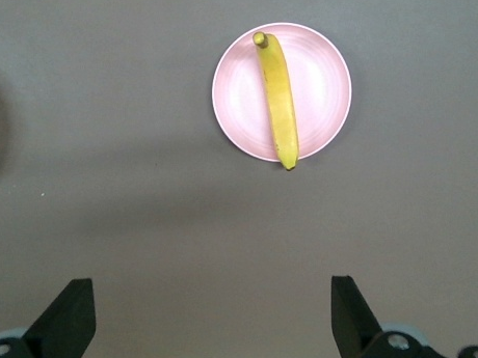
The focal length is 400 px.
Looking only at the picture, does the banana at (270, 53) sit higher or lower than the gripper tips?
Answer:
Higher
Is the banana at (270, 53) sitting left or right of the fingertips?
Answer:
Right
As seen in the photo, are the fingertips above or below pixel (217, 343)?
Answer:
Above
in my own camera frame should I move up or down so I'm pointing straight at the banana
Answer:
Up
